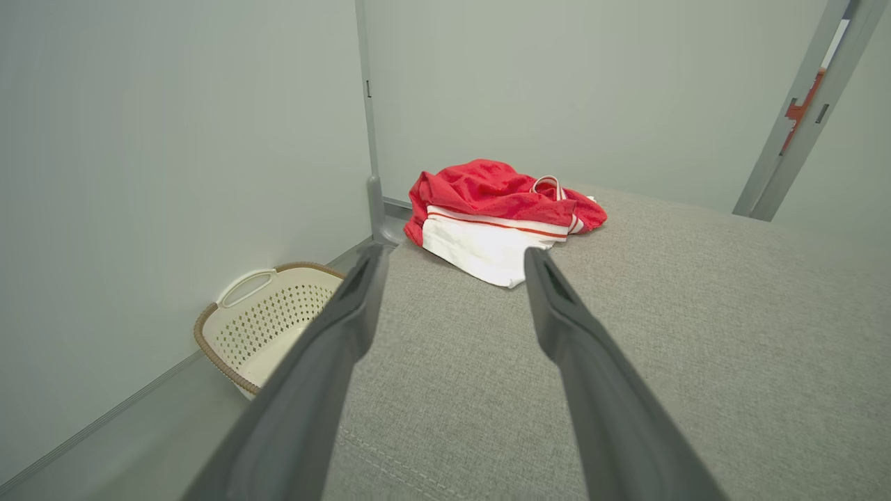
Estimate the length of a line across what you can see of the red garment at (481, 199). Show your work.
Physical span ~ 20.0 cm
Opposite edges: (412, 205), (576, 192)
Apparent span = sqrt((576 - 412)**2 + (205 - 192)**2) = 165 px
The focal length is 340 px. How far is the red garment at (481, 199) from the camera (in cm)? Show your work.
Depth = focal length * physical span / apparent span = 340 * 20.0 / 165 = 41.2 cm
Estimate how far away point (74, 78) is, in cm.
35.1
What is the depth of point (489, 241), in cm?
34.7
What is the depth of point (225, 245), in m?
0.563
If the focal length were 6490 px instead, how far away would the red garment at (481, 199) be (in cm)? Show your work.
Depth = focal length * physical span / apparent span = 6490 * 20.0 / 165 = 786.7 cm
